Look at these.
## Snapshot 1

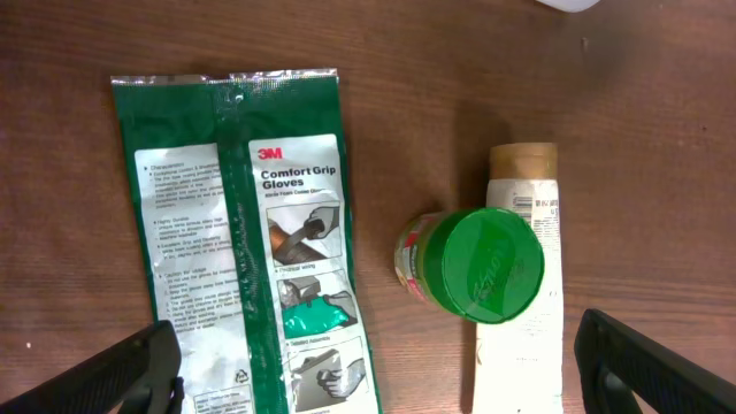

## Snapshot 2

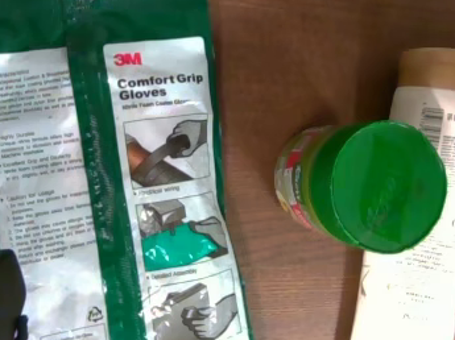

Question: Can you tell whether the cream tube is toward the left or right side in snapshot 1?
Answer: Right

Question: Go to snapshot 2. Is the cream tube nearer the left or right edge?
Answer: Right

